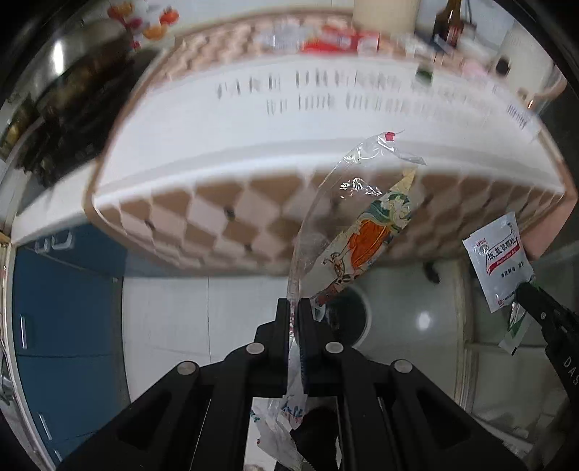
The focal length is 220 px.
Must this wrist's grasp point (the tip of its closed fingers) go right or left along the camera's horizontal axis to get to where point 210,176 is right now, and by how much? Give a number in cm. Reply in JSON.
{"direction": "left", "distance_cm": 8.0}

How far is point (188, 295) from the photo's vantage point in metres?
0.954

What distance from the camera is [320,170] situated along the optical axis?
19.9 centimetres

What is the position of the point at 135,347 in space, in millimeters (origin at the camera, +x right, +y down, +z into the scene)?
(-842, 549, 894)

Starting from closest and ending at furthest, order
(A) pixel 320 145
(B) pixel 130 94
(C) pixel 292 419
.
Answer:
1. (C) pixel 292 419
2. (A) pixel 320 145
3. (B) pixel 130 94

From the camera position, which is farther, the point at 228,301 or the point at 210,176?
the point at 228,301

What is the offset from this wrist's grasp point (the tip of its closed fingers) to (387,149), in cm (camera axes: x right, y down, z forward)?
(7.3, -10.8, 1.3)

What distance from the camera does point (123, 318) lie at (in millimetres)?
940

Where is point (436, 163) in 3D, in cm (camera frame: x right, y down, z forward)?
(15.5, -8.8, 18.7)

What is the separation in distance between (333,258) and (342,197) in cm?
4.1

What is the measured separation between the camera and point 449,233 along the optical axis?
0.322 m

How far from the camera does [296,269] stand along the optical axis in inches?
5.42

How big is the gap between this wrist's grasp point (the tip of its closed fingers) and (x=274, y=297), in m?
0.820

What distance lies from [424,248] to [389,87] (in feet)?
1.027

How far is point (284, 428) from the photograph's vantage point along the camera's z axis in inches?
4.84

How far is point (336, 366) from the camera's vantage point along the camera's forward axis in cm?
6.8

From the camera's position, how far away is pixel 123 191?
211 millimetres

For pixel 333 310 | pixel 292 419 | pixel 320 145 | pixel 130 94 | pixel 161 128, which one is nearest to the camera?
pixel 292 419

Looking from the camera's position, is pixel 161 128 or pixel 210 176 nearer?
pixel 210 176

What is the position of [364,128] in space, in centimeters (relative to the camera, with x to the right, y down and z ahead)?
(7.8, -12.4, 20.2)

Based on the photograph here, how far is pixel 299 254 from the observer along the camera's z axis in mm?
139

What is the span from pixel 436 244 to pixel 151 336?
1233 mm

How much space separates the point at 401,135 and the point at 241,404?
25.9 cm

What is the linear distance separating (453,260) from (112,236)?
1.275 m

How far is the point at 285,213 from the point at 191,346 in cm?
92.7

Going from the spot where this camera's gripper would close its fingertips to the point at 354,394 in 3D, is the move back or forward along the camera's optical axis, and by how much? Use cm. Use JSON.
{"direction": "back", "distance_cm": 7.9}
